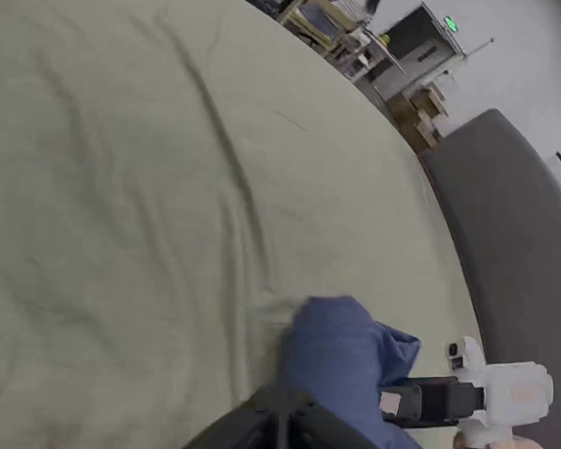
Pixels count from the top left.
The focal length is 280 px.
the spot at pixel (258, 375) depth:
193mm
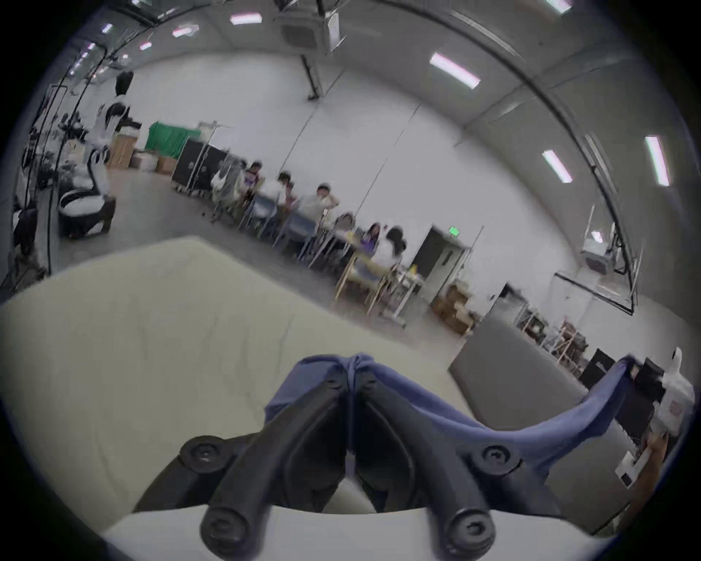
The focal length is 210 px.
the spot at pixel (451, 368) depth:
1250mm
